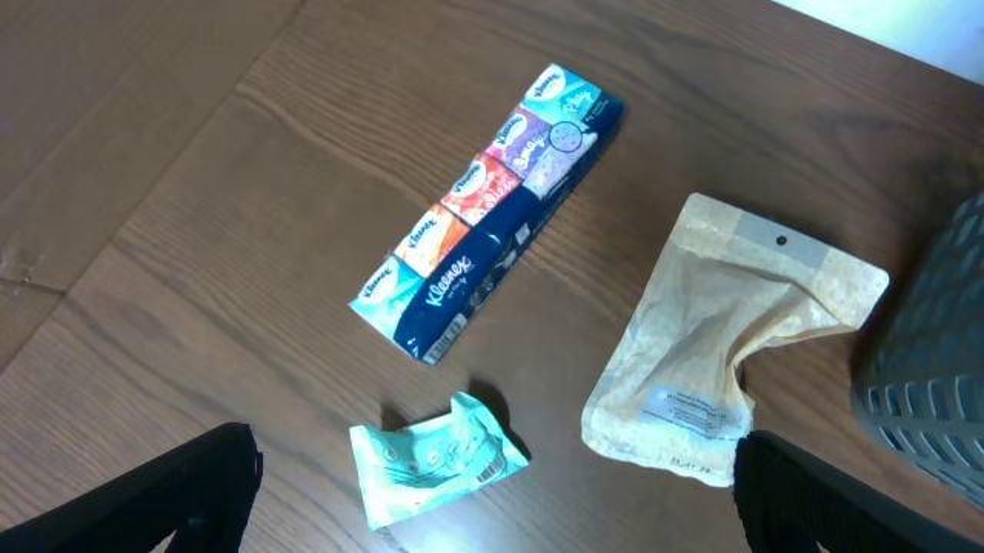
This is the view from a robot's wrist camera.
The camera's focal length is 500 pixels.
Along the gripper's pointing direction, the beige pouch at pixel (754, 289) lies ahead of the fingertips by 262mm.
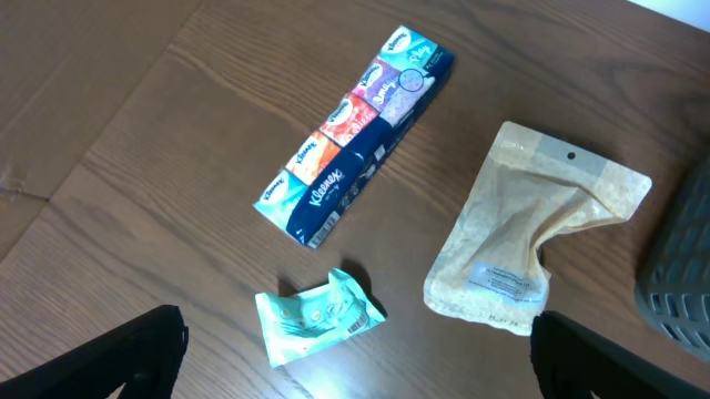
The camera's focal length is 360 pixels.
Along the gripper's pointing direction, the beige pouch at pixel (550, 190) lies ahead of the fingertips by 265mm.
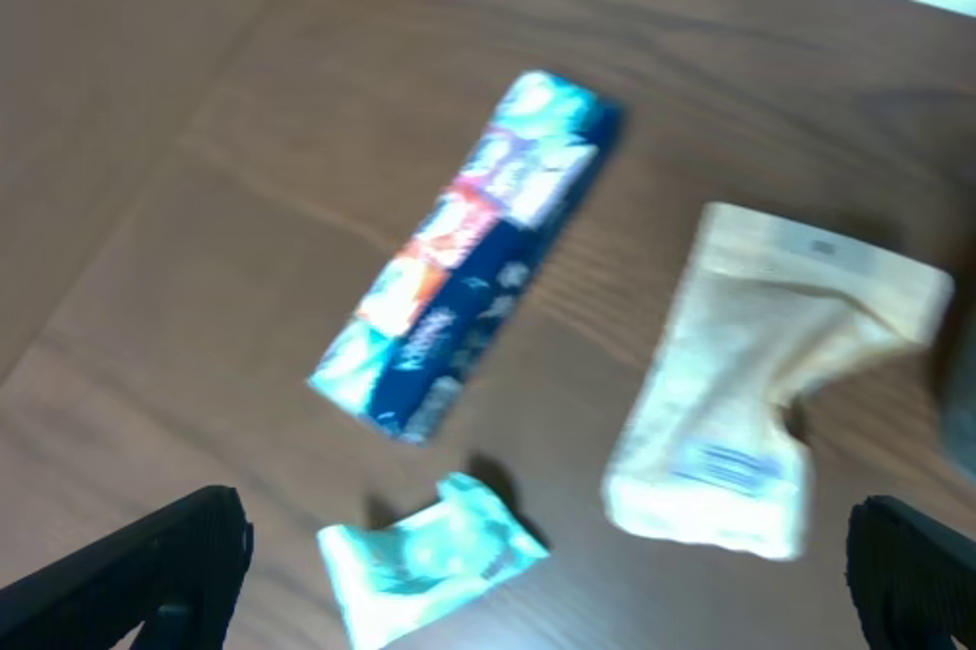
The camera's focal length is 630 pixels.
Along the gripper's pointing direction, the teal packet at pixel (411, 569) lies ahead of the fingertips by 204mm.
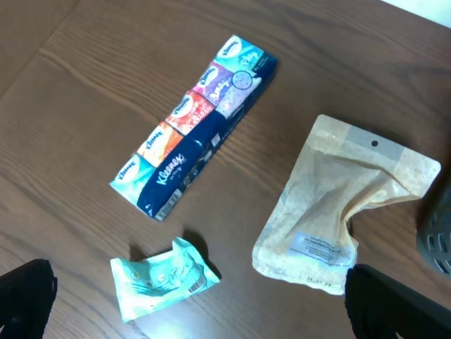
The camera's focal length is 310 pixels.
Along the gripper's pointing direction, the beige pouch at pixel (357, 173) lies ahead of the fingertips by 264mm.
